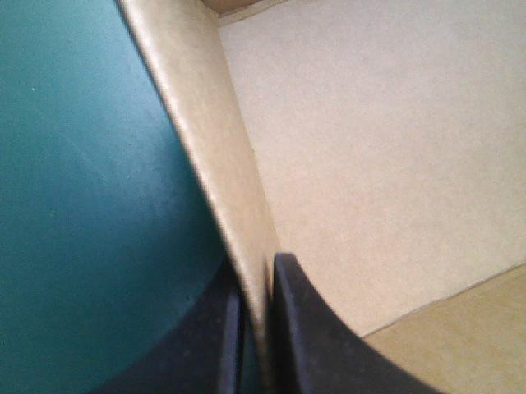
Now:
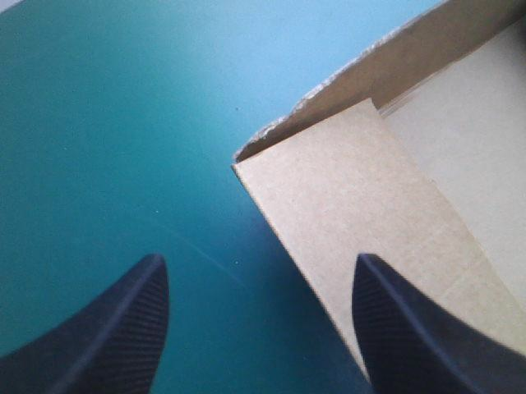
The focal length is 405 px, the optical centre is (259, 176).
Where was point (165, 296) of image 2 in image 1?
on the gripper
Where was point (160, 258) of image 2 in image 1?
on the gripper
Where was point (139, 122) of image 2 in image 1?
out of view
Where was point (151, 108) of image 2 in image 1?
out of view
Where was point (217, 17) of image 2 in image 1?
out of view
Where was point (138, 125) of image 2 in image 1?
out of view
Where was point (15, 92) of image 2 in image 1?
out of view
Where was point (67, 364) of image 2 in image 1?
on the gripper
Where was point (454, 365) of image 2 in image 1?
on the gripper
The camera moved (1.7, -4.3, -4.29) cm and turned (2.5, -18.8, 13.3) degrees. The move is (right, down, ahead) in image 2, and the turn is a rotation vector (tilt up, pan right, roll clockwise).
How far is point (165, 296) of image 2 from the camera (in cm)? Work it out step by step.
Match in image 1: it moves with the camera, so can't triangulate
Estimated depth ≈ 11.4 cm
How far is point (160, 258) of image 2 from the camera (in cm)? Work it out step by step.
Match in image 1: it moves with the camera, so can't triangulate
Estimated depth ≈ 11.2 cm
